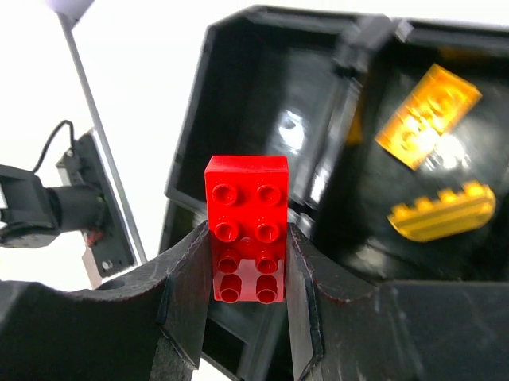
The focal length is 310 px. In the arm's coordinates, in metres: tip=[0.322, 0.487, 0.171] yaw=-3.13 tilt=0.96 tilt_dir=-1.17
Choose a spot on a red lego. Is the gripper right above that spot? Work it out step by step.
Red lego: pixel (246, 190)
Spot straight below the gripper: (249, 227)
Offset right in the image ≈ 0.012 m
Offset up in the image ≈ 0.018 m
Image right, in the arm's axes = (cos(yaw), sin(yaw)) = (cos(-3.13), sin(-3.13)) = (-1.000, -0.012)
Image up, in the arm's axes = (-sin(yaw), cos(yaw)) = (0.012, -1.000)
Move = offset right · image right + offset up · image up = 0.012 · (-1.000, -0.012) + 0.018 · (0.012, -1.000) = (-0.012, -0.018) m
New position = tip + move = (0.322, 0.487) + (-0.012, -0.018) = (0.310, 0.469) m
Distance to move = √((-0.012)² + (-0.018)²) = 0.022 m
Lined up (within 0.02 m)? 0.022 ≥ 0.02, so no
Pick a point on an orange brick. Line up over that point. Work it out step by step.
Orange brick: pixel (428, 115)
Spot straight below the gripper: (249, 227)
Offset right in the image ≈ 0.074 m
Offset up in the image ≈ 0.069 m
Image right, in the arm's axes = (cos(yaw), sin(yaw)) = (cos(-3.13), sin(-3.13)) = (-1.000, -0.012)
Image up, in the arm's axes = (-sin(yaw), cos(yaw)) = (0.012, -1.000)
Move = offset right · image right + offset up · image up = 0.074 · (-1.000, -0.012) + 0.069 · (0.012, -1.000) = (-0.073, -0.070) m
New position = tip + move = (0.322, 0.487) + (-0.073, -0.070) = (0.249, 0.417) m
Distance to move = √((-0.073)² + (-0.070)²) = 0.101 m
Lined up to begin with (within 0.02 m)? 0.101 ≥ 0.02, so no
